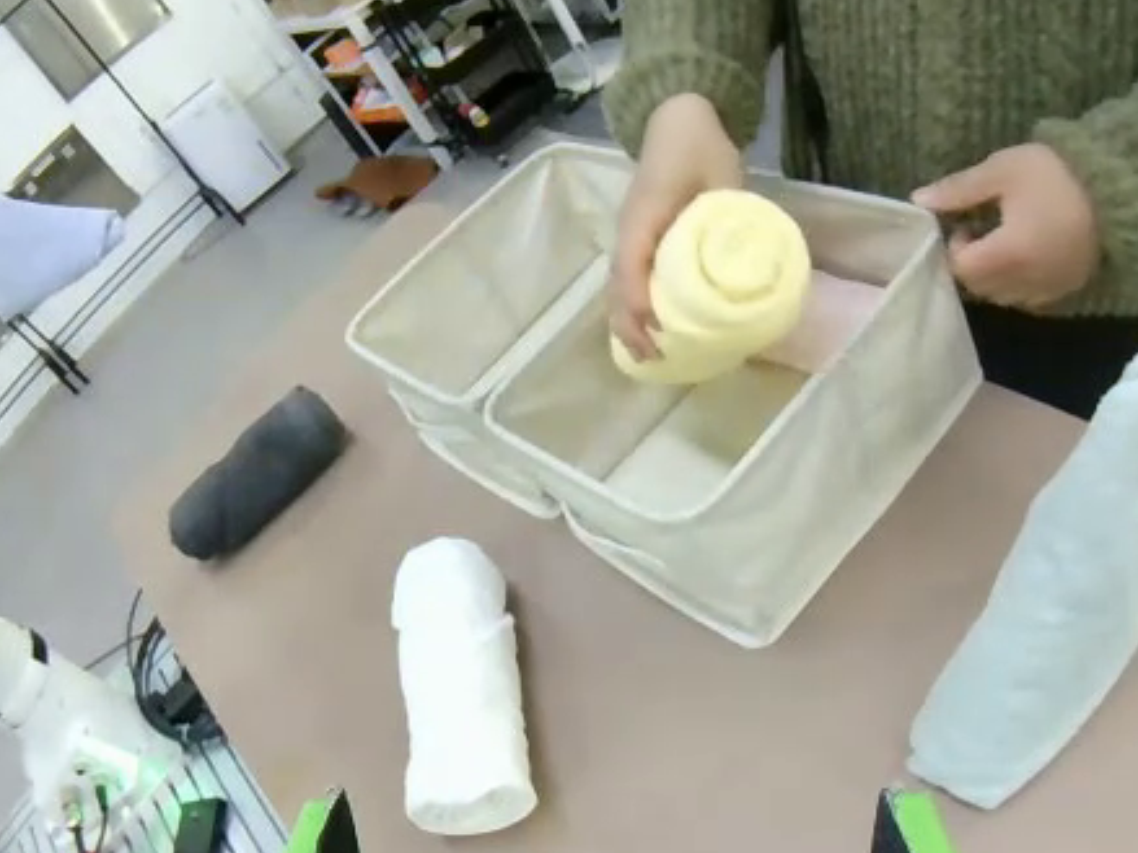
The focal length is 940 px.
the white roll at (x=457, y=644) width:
8.0 cm.
